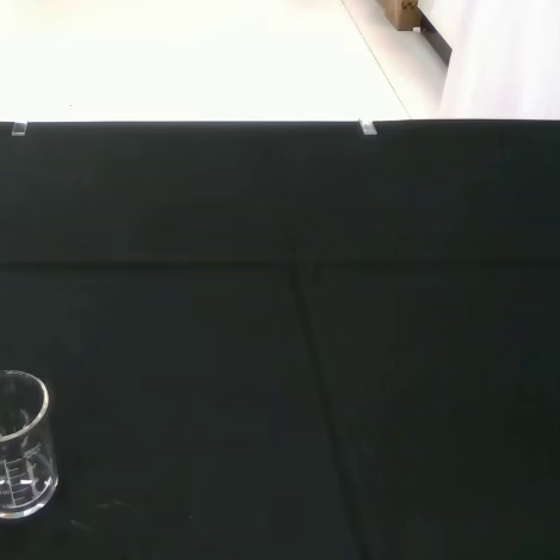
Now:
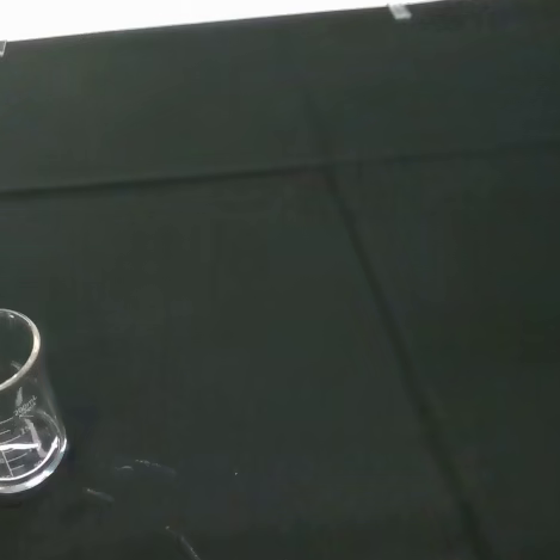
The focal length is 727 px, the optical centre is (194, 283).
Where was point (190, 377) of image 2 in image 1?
[162, 435]
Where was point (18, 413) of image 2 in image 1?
[26, 455]
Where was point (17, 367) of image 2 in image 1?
[28, 418]
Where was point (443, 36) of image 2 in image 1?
[401, 155]
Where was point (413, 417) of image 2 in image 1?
[336, 482]
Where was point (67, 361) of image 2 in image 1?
[62, 413]
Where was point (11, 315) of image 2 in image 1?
[28, 377]
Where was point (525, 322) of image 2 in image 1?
[434, 413]
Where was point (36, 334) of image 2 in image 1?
[46, 395]
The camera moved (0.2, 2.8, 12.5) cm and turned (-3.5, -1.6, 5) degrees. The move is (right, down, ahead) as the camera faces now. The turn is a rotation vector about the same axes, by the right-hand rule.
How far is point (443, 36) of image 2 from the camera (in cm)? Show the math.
In image 1: (401, 155)
Lens distortion: small
With the camera's turn undone = (401, 155) rotated by (3.5, 1.6, -5) degrees = (412, 88)
Shift in y = 88 - 36 = 52 px
Pixels from centre = 88 - 283 = -195 px
Depth = (focal length * move down - pixels from centre * move ahead) / shift = (727 * 2.8 - (-195) * 12.5) / 52 = (2035.6 - (-2437.5)) / 52 = 4473.1 / 52 = 86.0 cm
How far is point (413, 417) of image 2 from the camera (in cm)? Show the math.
In image 1: (336, 482)
Lens distortion: small
With the camera's turn undone = (336, 482) rotated by (3.5, 1.6, -5) degrees = (370, 422)
Shift in x = 370 - 413 = -43 px
Pixels from centre = 370 - 194 = 176 px
Depth = (focal length * move right - pixels from centre * move ahead) / shift = (727 * 0.2 - 176 * 12.5) / (-43) = (145.4 - 2200) / (-43) = -2054.6 / (-43) = 47.8 cm
